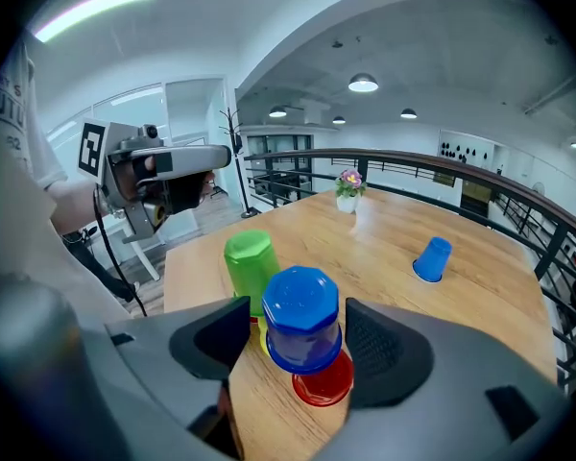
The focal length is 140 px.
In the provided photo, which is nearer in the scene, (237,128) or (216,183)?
(237,128)

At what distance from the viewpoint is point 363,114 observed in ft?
11.986

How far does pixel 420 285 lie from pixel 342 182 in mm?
360

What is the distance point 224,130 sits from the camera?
6.495 ft

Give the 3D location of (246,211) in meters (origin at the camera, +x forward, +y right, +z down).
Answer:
(2.509, -0.734, -0.329)

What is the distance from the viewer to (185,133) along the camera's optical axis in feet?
9.954

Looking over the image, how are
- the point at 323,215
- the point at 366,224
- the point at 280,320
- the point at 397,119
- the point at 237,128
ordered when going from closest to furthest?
the point at 280,320, the point at 366,224, the point at 323,215, the point at 237,128, the point at 397,119

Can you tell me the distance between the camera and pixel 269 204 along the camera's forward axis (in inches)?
93.38

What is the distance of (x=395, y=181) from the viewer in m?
4.061

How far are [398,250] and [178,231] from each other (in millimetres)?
2653

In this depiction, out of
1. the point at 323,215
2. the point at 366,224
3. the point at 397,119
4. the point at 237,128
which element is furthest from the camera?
the point at 397,119

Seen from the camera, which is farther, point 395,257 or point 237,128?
point 237,128

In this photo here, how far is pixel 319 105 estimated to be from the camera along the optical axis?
12.030ft

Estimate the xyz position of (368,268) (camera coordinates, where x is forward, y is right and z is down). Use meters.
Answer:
(0.277, 0.168, 0.080)

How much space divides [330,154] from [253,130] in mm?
4275

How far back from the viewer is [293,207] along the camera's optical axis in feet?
1.898

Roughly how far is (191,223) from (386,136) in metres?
5.601

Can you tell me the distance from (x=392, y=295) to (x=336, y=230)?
0.232 meters

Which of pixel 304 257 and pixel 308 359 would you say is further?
pixel 304 257

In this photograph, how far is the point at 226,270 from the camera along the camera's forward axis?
313 mm

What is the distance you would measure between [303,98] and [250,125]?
181.8 cm

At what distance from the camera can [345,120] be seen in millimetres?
4249

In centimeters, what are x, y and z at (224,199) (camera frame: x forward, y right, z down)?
(344.1, -158.7, -77.2)
